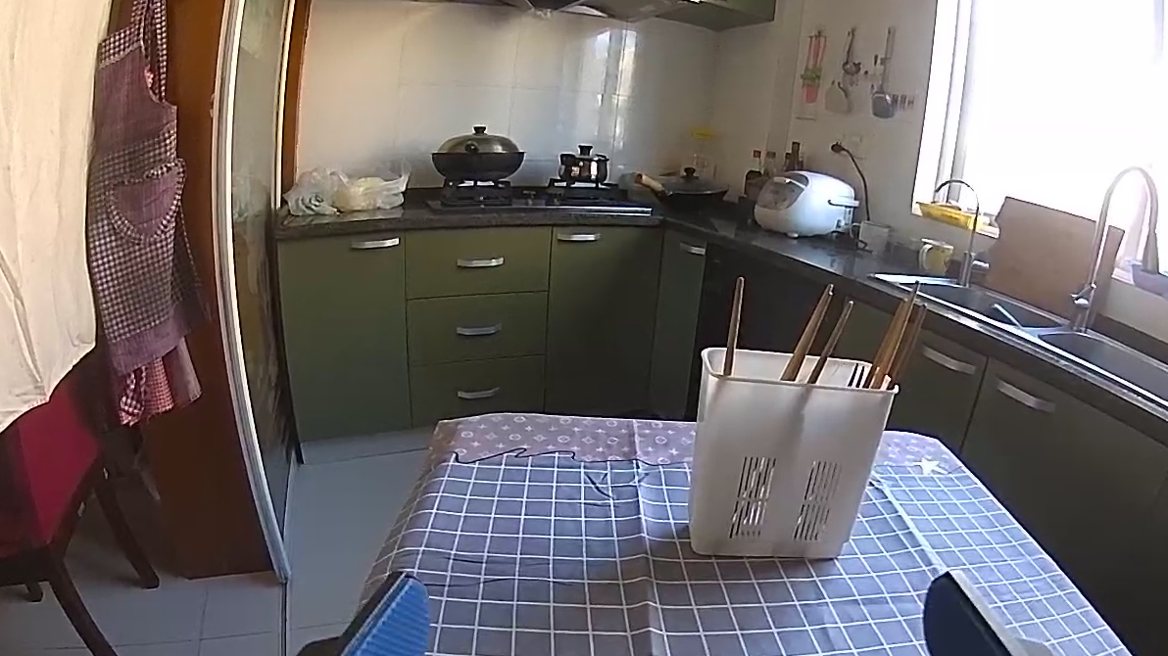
**Before I do anything, I need to know how wide the white utensil basket located at column 786, row 453 is.
(1) 7.6 centimetres (2) 13.8 centimetres (3) 4.1 centimetres (4) 2.3 centimetres**
2

